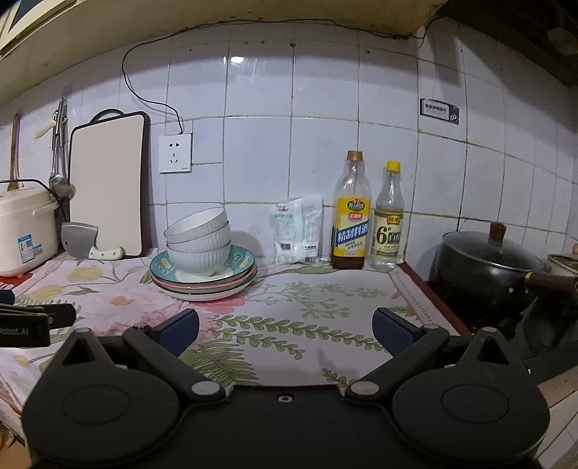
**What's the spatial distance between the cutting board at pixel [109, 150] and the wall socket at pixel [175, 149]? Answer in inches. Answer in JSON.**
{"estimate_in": 7.5}

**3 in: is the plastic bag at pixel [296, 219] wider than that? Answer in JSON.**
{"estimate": true}

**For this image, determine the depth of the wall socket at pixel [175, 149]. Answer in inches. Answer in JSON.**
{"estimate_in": 22.5}

